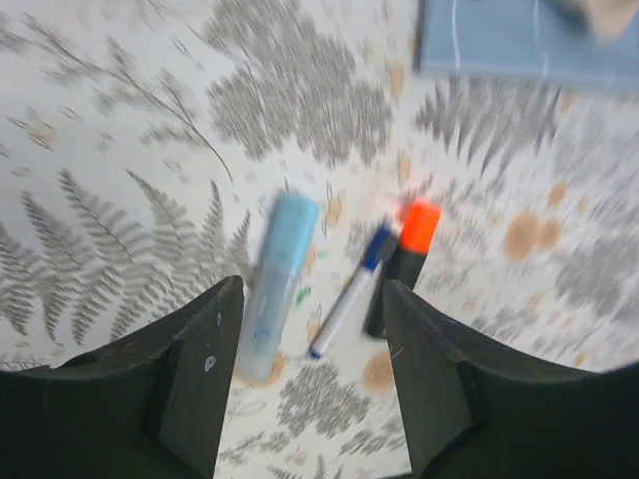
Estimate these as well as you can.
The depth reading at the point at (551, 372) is 6.7 centimetres.
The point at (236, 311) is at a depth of 14.0 centimetres.
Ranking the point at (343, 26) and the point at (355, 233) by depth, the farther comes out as the point at (355, 233).
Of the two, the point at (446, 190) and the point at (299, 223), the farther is the point at (446, 190).
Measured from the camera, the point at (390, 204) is 28.5 centimetres away.
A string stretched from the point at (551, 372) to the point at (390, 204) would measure 22.3 centimetres.
